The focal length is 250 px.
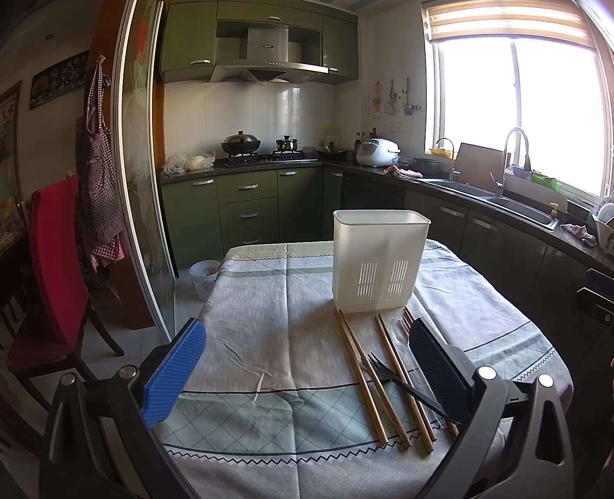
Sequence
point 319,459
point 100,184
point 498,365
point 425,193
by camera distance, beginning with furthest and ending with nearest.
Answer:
point 425,193, point 100,184, point 498,365, point 319,459

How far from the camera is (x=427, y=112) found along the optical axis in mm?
1485

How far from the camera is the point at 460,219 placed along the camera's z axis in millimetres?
949

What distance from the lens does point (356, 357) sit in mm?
301

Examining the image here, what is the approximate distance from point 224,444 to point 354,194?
1.61m

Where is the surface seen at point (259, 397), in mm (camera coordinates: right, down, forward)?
(-56, 173, 248)

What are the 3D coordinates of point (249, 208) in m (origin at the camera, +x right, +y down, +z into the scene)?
(-0.430, -0.311, 1.806)

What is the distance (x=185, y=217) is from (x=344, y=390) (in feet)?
5.48

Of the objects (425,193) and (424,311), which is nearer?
(424,311)

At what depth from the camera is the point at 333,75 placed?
1820mm

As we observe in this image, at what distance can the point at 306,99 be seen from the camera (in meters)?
2.15

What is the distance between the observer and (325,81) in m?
2.05

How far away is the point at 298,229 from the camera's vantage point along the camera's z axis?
2.07 metres

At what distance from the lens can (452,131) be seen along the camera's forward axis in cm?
144.1

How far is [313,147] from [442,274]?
2.14m

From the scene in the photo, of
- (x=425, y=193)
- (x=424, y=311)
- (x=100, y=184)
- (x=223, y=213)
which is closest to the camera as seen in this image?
(x=424, y=311)

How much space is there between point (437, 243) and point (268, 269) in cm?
48.6

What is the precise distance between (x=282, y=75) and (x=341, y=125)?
81.8cm

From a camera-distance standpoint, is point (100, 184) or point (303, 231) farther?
point (303, 231)

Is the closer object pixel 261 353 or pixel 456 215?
pixel 261 353

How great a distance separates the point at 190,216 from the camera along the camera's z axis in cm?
161.9

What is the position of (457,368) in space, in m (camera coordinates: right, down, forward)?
(0.054, 0.043, 0.069)

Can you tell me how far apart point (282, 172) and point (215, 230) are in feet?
2.19
